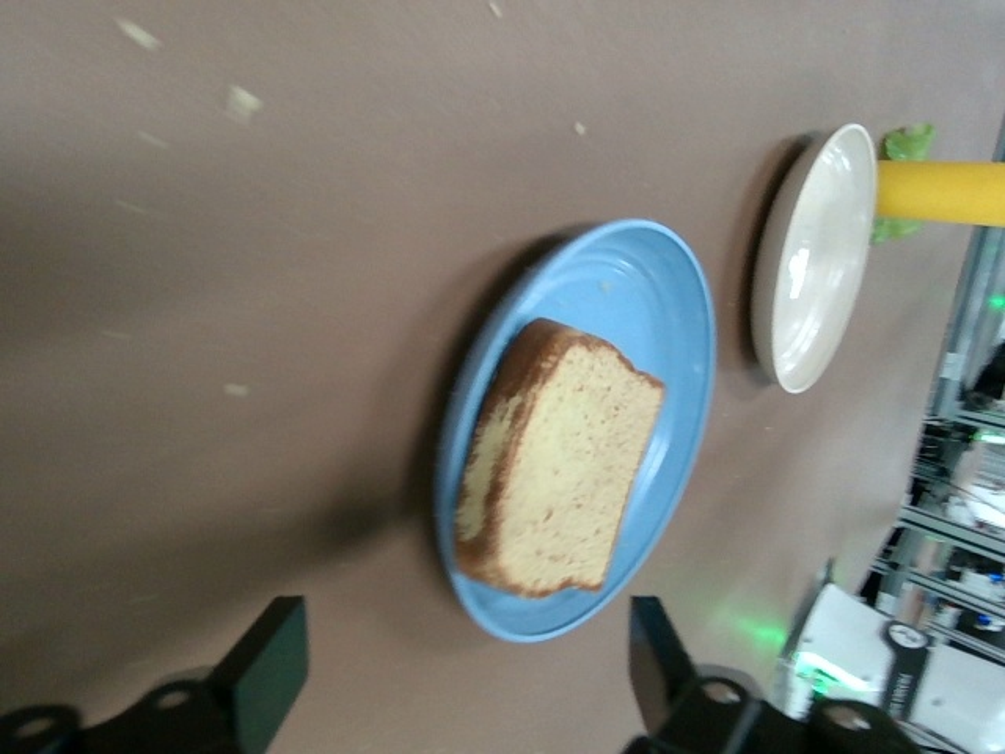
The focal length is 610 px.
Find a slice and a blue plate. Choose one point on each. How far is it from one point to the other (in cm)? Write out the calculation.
Slice: pixel (567, 420), depth ≈ 22.9 cm
Blue plate: pixel (625, 283), depth ≈ 29.2 cm
Difference across the image ≈ 7.0 cm
Depth difference = 29.2 - 22.9 = 6.3 cm
Straight-line distance = √(difference across the image² + depth difference²) = √(7.0² + 6.3²) = 9.4 cm
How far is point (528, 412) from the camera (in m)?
0.212
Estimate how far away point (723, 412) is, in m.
0.449
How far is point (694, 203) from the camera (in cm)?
34.0
